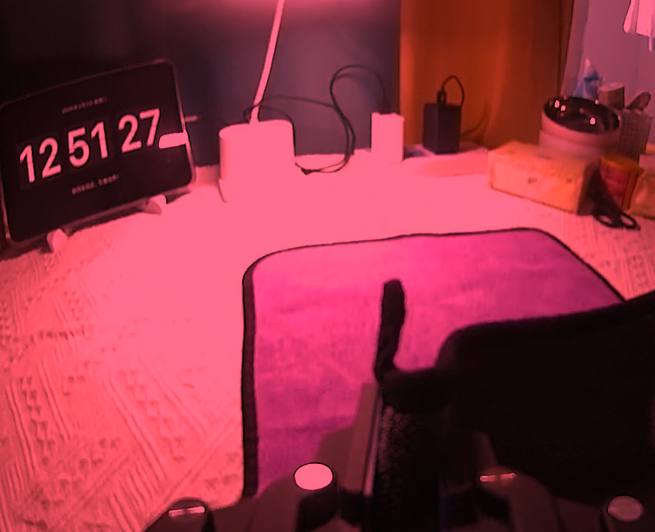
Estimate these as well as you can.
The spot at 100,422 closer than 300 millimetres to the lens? Yep.
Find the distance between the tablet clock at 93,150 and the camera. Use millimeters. 428
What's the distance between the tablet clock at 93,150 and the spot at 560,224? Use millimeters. 550
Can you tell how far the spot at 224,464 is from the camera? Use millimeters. 192
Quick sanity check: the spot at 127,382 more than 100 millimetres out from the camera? Yep.
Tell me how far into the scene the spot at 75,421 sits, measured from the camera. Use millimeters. 211
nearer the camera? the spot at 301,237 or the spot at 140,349 spot at 140,349
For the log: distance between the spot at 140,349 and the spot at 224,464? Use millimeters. 115
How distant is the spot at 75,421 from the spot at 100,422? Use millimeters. 20
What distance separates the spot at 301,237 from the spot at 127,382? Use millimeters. 210
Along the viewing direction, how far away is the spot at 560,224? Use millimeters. 403
